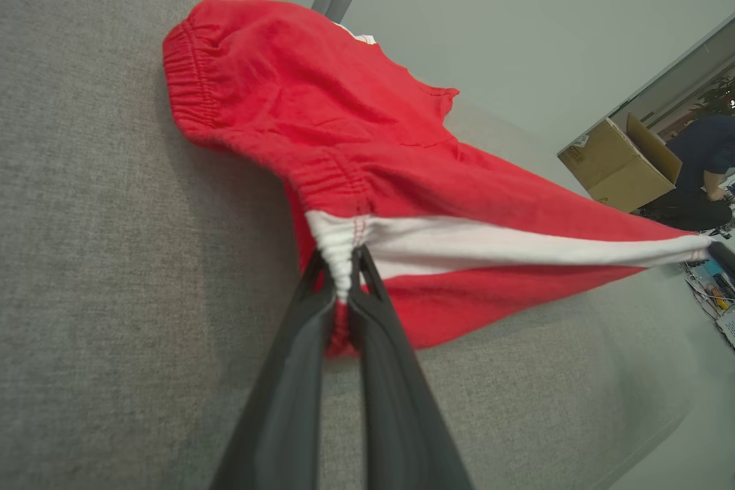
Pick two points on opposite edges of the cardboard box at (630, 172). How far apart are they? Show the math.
Actual span ≈ 27.1 cm
Opposite edges: (594, 129), (653, 199)
Apparent span = sqrt((653 - 594)^2 + (199 - 129)^2) = 92 px
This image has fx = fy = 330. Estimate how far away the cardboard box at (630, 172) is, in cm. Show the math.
Distance = focal length * actual span / apparent span = 330 * 27.1 / 92 = 97.2 cm
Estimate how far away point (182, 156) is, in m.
0.14
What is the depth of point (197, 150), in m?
0.15
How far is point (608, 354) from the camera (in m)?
0.27
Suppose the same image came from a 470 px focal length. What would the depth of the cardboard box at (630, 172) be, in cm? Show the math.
Distance = focal length * actual span / apparent span = 470 * 27.1 / 92 = 138.4 cm
